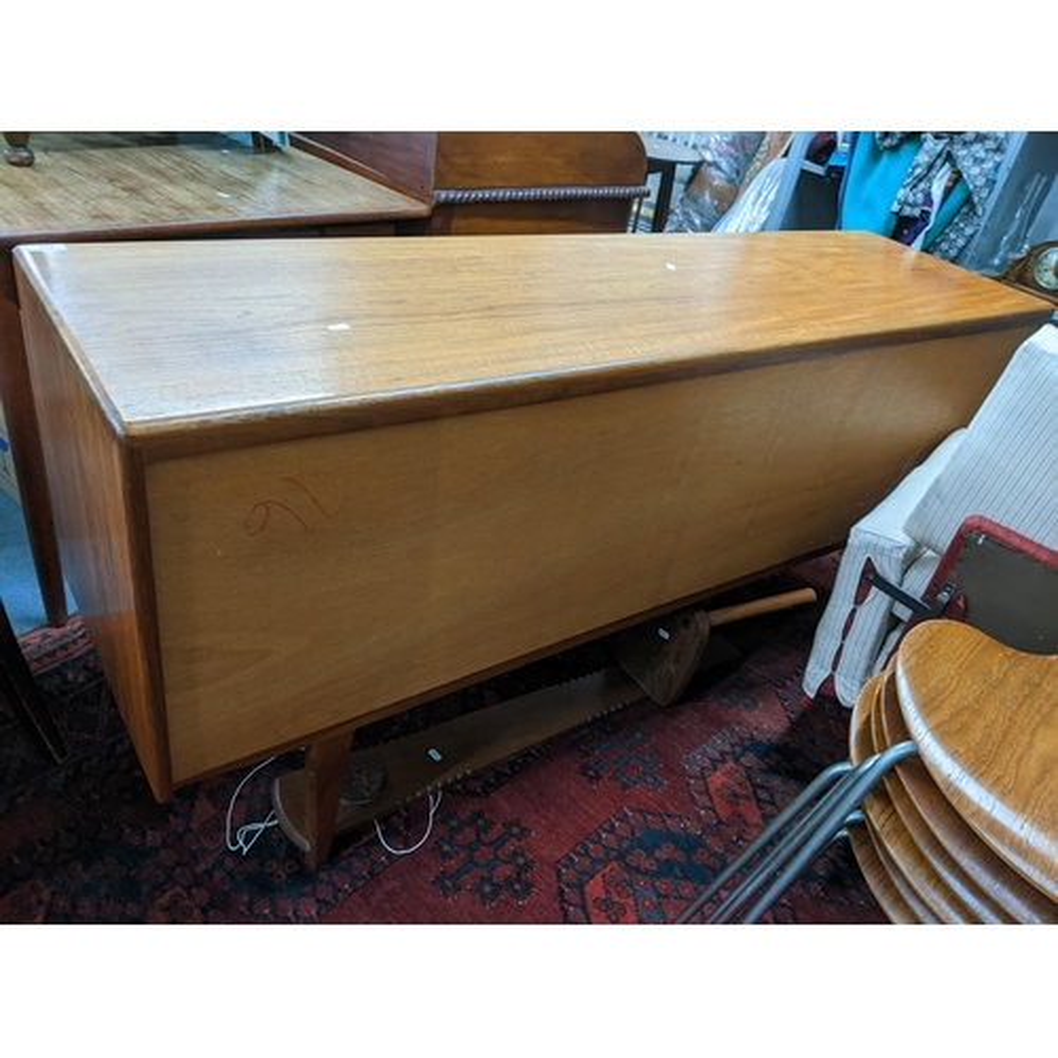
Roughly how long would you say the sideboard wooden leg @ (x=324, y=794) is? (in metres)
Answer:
About 0.17 meters
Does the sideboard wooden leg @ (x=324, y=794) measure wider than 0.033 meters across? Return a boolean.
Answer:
True
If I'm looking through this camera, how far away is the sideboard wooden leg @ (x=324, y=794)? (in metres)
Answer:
About 1.54 meters
